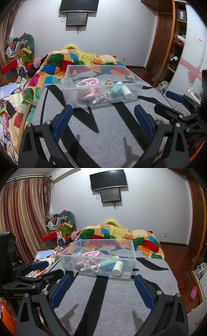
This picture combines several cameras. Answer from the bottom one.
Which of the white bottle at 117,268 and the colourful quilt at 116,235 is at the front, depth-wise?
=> the white bottle
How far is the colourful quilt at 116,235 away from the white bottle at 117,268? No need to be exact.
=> 27 in
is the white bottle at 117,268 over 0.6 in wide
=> yes
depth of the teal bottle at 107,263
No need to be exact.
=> 9 in
